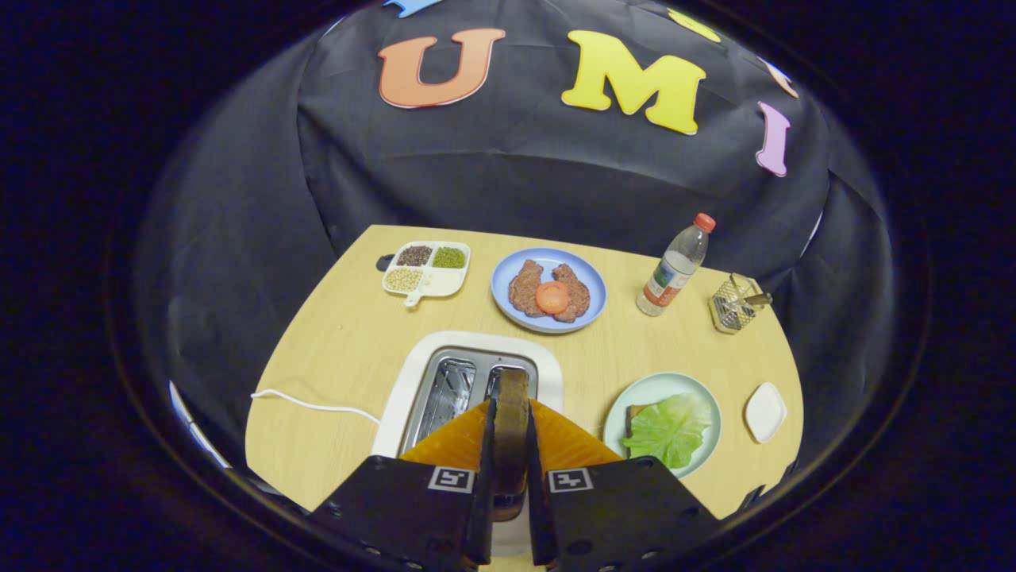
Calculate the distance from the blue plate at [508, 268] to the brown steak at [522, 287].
About 0.062m
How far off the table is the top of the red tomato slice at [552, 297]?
About 0.030m
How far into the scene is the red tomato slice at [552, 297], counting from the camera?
About 0.422m
